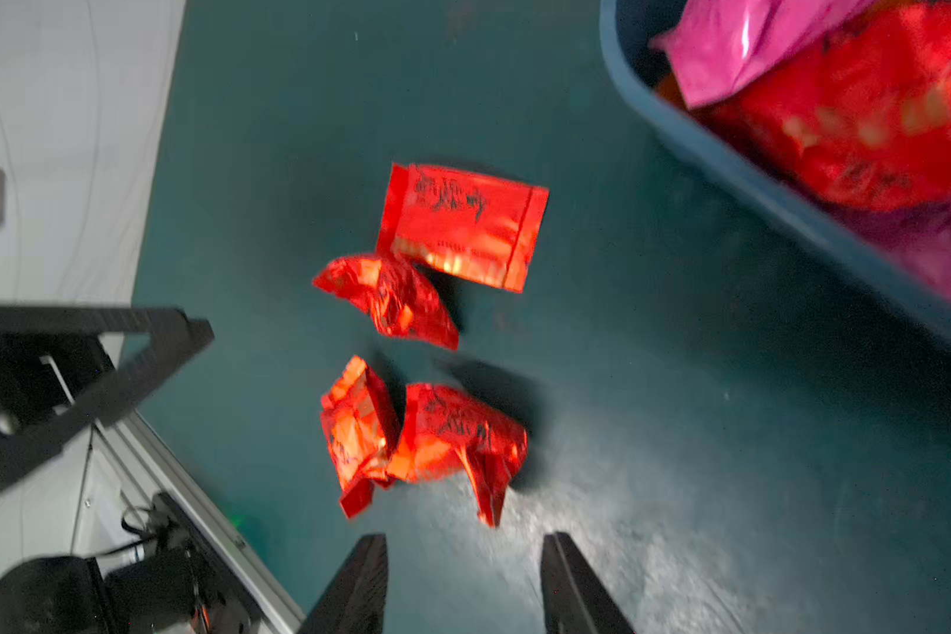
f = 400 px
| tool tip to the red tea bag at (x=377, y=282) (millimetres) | 152 |
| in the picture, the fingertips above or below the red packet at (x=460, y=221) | below |
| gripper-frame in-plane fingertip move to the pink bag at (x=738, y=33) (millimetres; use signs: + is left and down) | [-99, -115] |
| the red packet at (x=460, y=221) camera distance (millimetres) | 231 |
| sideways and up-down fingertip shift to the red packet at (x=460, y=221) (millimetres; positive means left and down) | [-9, -43] |
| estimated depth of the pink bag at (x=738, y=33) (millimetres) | 133 |
